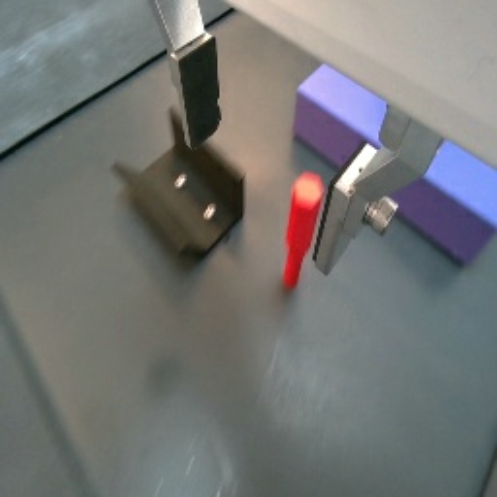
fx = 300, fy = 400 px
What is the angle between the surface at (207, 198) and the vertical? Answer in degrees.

88°

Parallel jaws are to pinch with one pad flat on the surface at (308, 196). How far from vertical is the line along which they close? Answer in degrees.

3°

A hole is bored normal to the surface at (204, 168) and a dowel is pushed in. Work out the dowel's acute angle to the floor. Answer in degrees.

3°

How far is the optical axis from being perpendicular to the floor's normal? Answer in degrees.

56°

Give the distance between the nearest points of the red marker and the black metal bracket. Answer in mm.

69 mm

